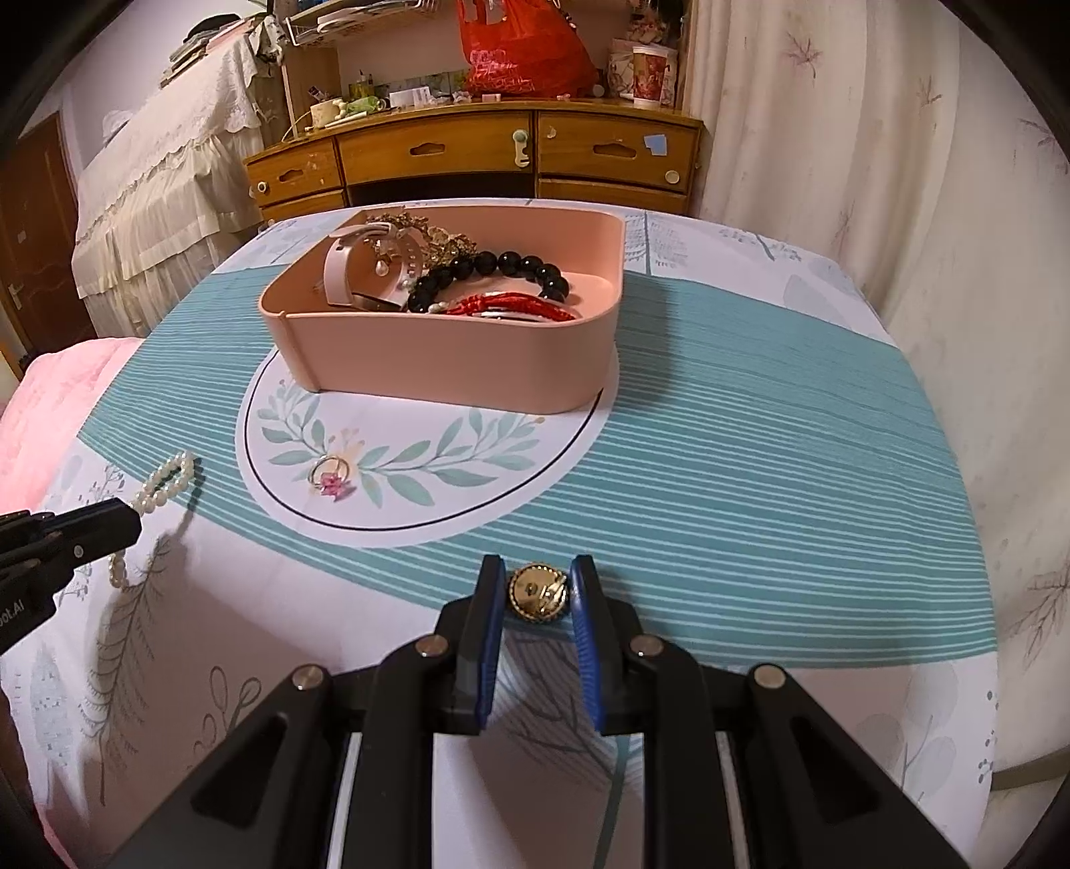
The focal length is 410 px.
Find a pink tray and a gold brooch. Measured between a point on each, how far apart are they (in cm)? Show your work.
Pink tray: at (455, 361), depth: about 15.6 cm
Gold brooch: at (537, 593), depth: about 12.0 cm
Gap across the image: about 8.6 cm
Depth gap = 15.6 - 12.0 = 3.6 cm
Total distance = sqrt(gap across the image^2 + depth gap^2) = sqrt(8.6^2 + 3.6^2) = 9.3 cm
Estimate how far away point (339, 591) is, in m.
0.127
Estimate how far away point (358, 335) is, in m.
0.152
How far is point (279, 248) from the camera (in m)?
0.319
